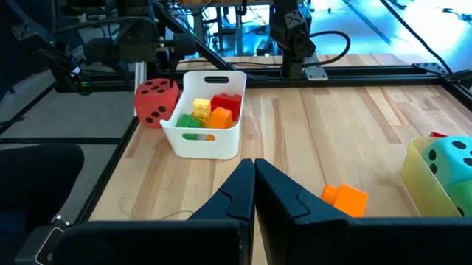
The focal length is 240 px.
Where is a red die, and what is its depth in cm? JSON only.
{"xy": [156, 96], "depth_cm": 46.5}
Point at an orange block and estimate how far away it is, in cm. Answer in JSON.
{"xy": [346, 198], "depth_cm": 33.5}
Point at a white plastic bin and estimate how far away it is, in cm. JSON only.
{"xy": [222, 148], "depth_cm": 41.8}
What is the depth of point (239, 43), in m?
2.664
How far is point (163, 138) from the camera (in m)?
0.494
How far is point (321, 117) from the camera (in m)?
0.518
